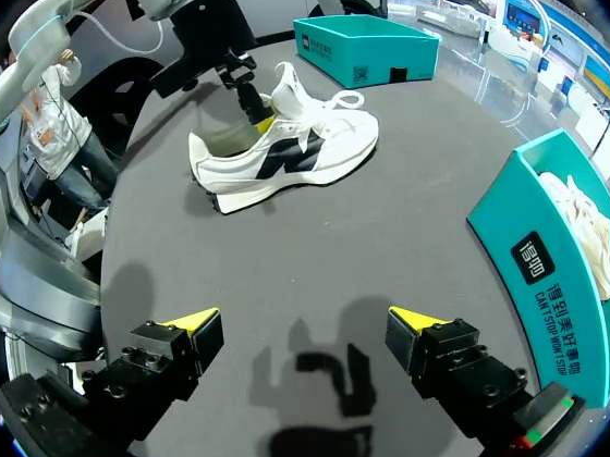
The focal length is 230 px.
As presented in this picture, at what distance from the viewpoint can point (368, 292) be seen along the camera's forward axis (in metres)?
0.26

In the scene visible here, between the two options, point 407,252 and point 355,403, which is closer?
point 355,403

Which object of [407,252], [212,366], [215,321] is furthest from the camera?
[407,252]

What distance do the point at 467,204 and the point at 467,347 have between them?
314 millimetres

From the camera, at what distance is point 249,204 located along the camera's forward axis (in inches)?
12.96

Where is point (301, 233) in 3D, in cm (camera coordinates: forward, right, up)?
(30.3, -0.5, -0.6)

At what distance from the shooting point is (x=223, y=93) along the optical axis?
55.4cm

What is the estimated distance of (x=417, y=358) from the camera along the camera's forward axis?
7.5 cm

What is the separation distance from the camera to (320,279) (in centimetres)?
27.0

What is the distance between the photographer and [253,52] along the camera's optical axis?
2.449 feet

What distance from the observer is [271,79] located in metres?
0.55

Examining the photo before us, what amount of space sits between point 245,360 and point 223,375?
0.118 feet

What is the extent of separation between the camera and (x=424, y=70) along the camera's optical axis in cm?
46.4

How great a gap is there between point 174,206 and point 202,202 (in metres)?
0.06

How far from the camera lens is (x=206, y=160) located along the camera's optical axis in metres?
0.26

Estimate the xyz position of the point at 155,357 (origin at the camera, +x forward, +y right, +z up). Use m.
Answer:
(0.058, -0.052, -0.045)

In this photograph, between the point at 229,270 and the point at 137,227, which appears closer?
the point at 229,270

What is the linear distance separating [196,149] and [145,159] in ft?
1.05

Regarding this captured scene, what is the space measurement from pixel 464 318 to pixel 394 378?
11.2 centimetres

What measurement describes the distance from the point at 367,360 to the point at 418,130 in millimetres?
407

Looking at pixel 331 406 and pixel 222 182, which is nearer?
pixel 331 406

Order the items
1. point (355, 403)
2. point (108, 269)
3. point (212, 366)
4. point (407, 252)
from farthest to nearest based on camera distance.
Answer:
point (108, 269) > point (407, 252) > point (212, 366) > point (355, 403)

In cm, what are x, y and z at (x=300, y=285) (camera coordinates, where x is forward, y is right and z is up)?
(26.9, -0.6, -6.8)
